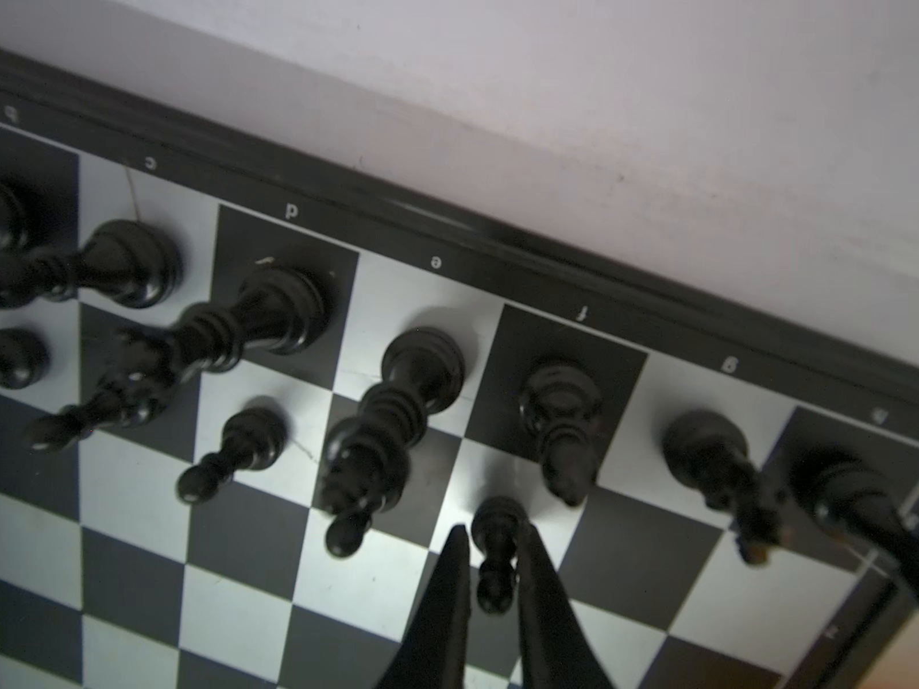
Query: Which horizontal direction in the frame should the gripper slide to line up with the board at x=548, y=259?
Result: Right.
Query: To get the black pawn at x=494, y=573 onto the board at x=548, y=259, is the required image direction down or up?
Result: Up.
